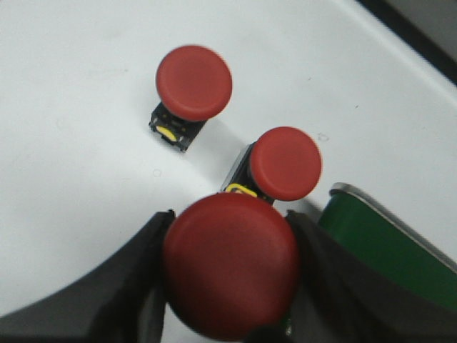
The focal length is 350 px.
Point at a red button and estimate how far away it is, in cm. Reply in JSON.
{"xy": [232, 264], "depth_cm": 9.9}
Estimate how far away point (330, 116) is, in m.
0.28
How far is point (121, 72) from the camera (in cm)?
24.4
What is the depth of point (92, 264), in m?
0.22
